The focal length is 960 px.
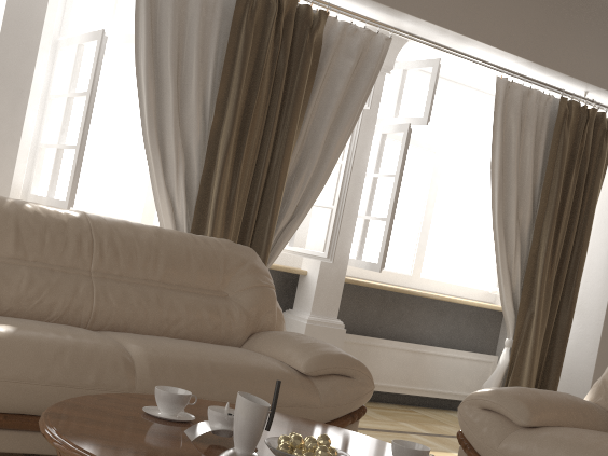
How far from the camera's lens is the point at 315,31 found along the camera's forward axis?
5.07 meters

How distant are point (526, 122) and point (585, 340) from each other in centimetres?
154

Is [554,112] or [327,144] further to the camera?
[554,112]

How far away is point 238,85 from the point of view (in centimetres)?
482

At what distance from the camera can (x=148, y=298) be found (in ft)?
12.7

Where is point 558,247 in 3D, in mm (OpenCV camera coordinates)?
(1658, 127, 6275)

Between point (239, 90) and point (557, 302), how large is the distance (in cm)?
274

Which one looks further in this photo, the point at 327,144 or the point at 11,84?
the point at 327,144

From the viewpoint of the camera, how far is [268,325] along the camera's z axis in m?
4.20

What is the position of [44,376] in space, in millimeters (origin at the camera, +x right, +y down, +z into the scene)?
(-846, 485, 3088)

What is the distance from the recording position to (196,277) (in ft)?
13.3

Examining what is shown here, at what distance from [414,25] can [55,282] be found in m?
2.78

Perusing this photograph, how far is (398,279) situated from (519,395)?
3096mm

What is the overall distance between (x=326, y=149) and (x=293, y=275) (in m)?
1.09

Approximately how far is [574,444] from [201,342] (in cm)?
147

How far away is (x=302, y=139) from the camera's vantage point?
5.17 meters

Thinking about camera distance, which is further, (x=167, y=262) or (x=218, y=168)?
(x=218, y=168)

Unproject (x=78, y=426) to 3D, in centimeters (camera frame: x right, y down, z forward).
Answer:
(-55, 48, 231)

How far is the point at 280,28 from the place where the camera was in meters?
4.98

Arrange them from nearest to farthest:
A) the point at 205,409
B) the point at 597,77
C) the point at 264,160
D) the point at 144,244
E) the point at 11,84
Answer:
the point at 205,409
the point at 144,244
the point at 11,84
the point at 264,160
the point at 597,77

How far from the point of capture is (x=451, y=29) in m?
5.45

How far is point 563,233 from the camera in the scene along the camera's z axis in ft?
20.6

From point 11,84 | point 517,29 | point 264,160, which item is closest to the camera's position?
point 11,84
